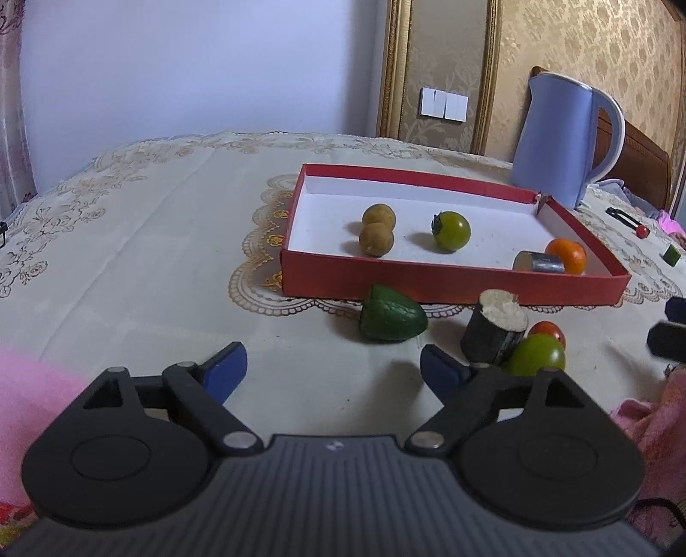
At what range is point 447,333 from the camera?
183 mm

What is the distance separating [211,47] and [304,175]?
2.425 ft

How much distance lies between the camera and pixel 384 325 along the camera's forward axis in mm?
165

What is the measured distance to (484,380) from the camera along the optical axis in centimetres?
8.5

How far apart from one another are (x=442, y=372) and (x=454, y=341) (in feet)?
0.22

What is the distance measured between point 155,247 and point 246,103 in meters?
0.76

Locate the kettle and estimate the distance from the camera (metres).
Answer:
[558,137], 0.396 metres

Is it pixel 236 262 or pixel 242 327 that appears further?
pixel 236 262

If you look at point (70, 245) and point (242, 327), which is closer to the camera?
point (242, 327)

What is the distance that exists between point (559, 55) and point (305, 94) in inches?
41.95

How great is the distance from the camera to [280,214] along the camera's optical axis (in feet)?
0.99

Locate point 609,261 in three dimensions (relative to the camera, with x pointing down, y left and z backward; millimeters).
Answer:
(-10, -277, -234)

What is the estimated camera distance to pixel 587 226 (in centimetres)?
38.0

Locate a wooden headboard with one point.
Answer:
[635, 167]

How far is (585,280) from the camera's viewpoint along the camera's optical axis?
193mm

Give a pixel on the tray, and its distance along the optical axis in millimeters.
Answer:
(450, 281), 190 millimeters

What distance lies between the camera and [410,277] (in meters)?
0.19

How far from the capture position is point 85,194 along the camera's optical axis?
33.7 centimetres

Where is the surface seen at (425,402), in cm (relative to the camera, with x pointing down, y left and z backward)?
(6.4, -4.4, -14.1)

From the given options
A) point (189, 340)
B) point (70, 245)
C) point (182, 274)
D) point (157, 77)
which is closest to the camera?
point (189, 340)
